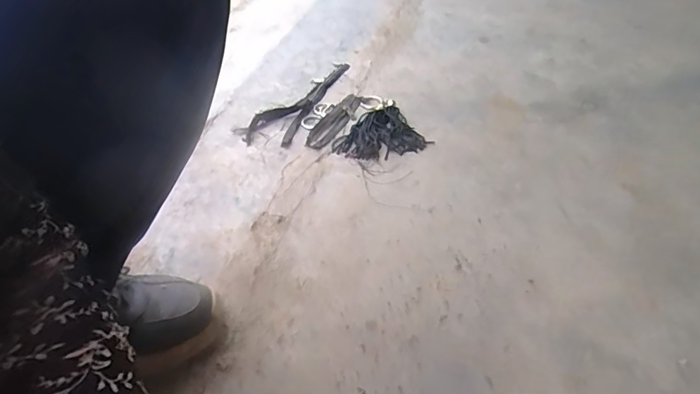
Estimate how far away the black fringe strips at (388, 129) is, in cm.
83.4
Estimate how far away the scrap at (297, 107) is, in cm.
95.5
